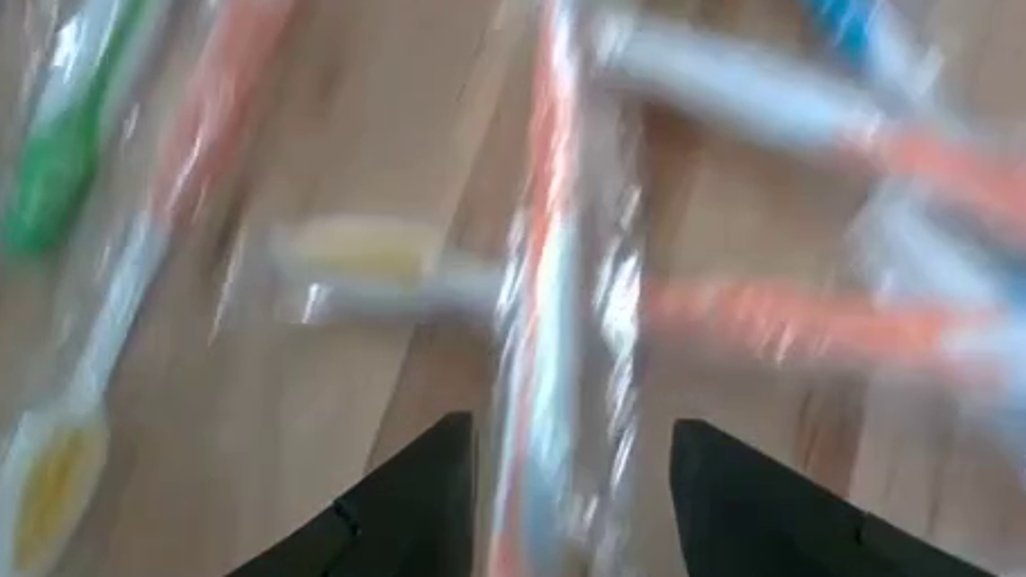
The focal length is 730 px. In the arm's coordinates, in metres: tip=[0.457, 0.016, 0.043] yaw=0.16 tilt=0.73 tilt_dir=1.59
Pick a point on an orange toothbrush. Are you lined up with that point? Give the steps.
Orange toothbrush: at (552, 261)
Where the gripper would land, going straight down: (556, 482)
Gap right in the picture ≈ -0.001 m
Gap up in the picture ≈ 0.039 m
Picture right, in the arm's axes = (cos(yaw), sin(yaw)) = (cos(0.16), sin(0.16)) = (0.987, 0.159)
Picture up, in the arm's axes = (-sin(yaw), cos(yaw)) = (-0.159, 0.987)
Move = gap right × picture right + gap up × picture up = -0.001 × (0.987, 0.159) + 0.039 × (-0.159, 0.987) = (-0.007, 0.038) m
Target = tip + move = (0.457, 0.016) + (-0.007, 0.038) = (0.450, 0.054) m
Distance to move = √((-0.007)² + 0.038²) = 0.039 m
Lined up (within 0.02 m)? 0.039 ≥ 0.02, so no
